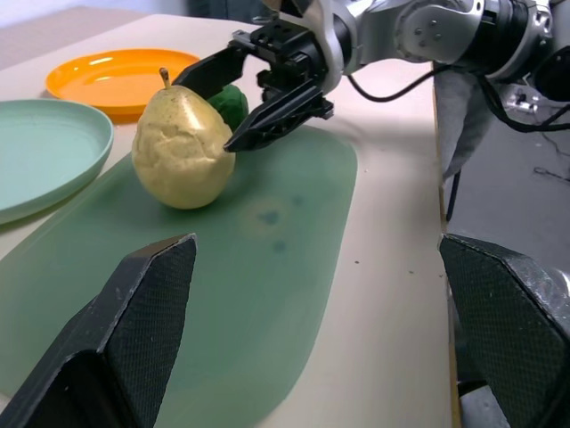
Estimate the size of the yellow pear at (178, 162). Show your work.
Actual size ≈ 7.5 cm
Endpoints: (161, 201), (205, 101)
Size in pixels = √((205 − 161)² + (201 − 101)²) = 109 px
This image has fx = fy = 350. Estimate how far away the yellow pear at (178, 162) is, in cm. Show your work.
Depth = focal length × actual size ÷ size in pixels = 350 × 7.5 ÷ 109 = 24.1 cm
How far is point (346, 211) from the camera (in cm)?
27.5
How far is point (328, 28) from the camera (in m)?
0.250
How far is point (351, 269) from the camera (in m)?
0.232
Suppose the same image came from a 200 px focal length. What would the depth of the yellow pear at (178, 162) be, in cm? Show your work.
Depth = focal length × actual size ÷ size in pixels = 200 × 7.5 ÷ 109 = 13.8 cm
